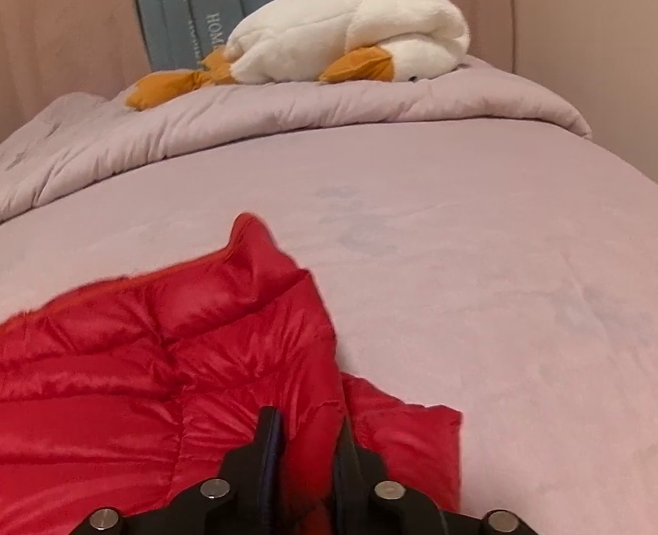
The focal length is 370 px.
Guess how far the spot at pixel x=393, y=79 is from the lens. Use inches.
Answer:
22.9 in.
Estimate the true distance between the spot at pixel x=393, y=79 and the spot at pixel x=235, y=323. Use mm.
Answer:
580 mm.
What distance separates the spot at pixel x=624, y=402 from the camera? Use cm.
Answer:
14.9 cm.
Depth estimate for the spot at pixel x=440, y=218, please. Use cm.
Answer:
31.1 cm.
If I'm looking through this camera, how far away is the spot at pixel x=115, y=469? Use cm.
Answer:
10.4 cm.
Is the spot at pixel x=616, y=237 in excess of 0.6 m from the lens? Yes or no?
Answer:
No.
